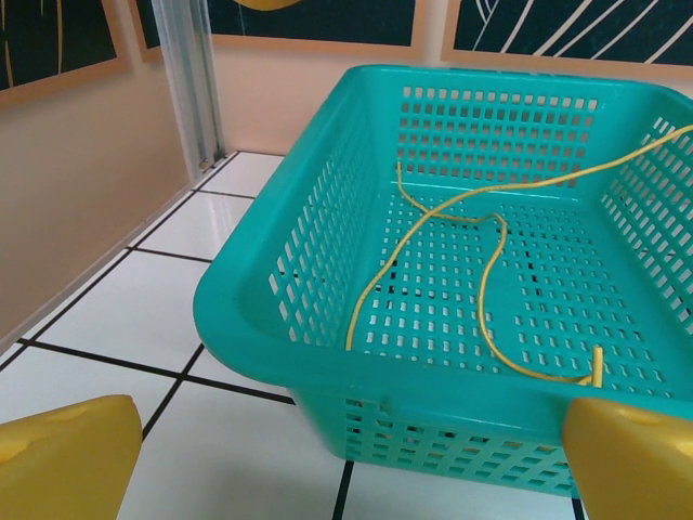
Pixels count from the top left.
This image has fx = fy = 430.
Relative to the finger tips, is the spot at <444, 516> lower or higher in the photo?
lower

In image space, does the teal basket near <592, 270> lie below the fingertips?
no

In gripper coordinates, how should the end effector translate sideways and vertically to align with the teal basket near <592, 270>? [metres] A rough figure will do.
right by 0.18 metres, then down by 0.07 metres

